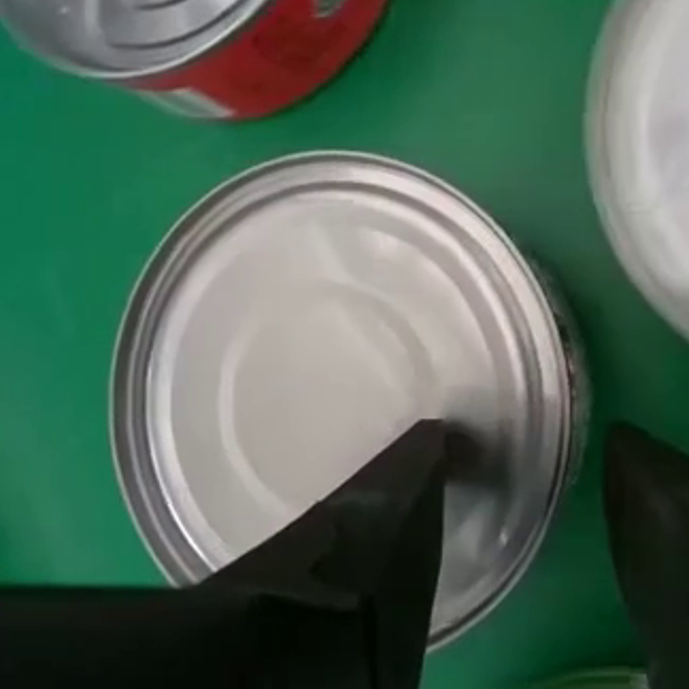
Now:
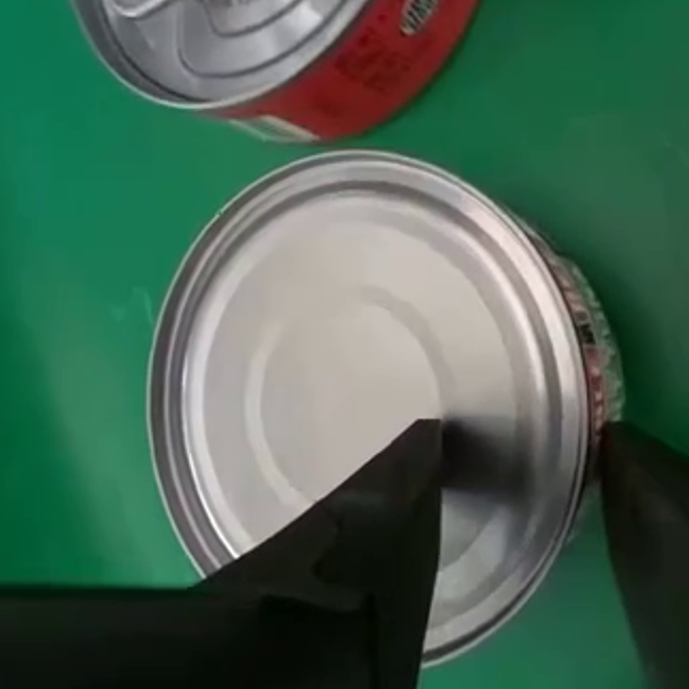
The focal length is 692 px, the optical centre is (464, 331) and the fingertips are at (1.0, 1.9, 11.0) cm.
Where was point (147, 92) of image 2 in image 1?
[56, 58]
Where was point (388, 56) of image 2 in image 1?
[303, 37]
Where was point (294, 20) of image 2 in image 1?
out of view
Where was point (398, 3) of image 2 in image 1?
out of view
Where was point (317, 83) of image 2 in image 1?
[232, 60]
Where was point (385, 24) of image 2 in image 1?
[300, 6]
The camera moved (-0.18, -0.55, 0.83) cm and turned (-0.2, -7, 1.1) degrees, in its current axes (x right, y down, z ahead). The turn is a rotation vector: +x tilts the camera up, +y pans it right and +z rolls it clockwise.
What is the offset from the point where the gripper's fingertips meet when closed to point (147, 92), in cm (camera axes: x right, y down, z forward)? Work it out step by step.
In image 1: (56, 58)
Lens distortion: small
With the camera's turn undone = (56, 58) rotated by (0.2, 7, -1.1) degrees = (158, 79)
Shift in y = 79 − 92 = -13 px
Pixels from centre = 79 − 331 = -252 px
Depth = (focal length × move down − pixels from centre × move ahead) ÷ shift = (692 × (-0.55) − (-252) × 0.83) ÷ (-13) = (-380.6 − (-209.16)) ÷ (-13) = -171.44 ÷ (-13) = 13.2 cm
Right of the camera = (x − centre x) × depth ÷ focal length = (147 − 464) × 13.2 ÷ 692 = -6.0 cm
Down from the camera = (y − centre y) × depth ÷ focal length = (92 − 331) × 13.2 ÷ 692 = -4.6 cm
From the fingertips = (right, down, depth) − fingertips = (-6.0, -4.6, 13.2) − (1.0, 1.9, 11.0) = (-7.0, -6.5, 2.2) cm
Between the fingers? no
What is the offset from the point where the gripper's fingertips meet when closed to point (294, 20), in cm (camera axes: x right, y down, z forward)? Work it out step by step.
In image 1: out of view, so can't triangulate
Depth by eye ≈ 11.8 cm
Right of the camera = (x − centre x) × depth ÷ focal length = (294 − 464) × 11.8 ÷ 692 = -2.9 cm
Down from the camera = (y − centre y) × depth ÷ focal length = (20 − 331) × 11.8 ÷ 692 = -5.3 cm
From the fingertips = (right, down, depth) − fingertips = (-2.9, -5.3, 11.8) − (1.0, 1.9, 11.0) = (-3.9, -7.2, 0.8) cm
Between the fingers? no
